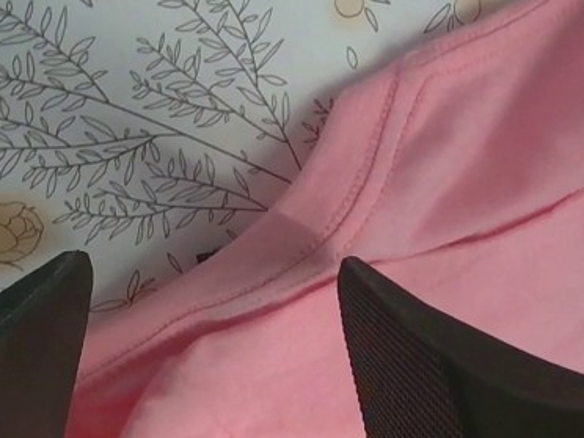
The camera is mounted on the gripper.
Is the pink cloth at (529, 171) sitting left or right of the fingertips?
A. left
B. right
B
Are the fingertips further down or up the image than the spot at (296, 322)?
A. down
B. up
B
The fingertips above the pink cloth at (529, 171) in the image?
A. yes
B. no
B
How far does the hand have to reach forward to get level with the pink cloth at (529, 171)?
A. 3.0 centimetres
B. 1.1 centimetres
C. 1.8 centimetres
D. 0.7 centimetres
A
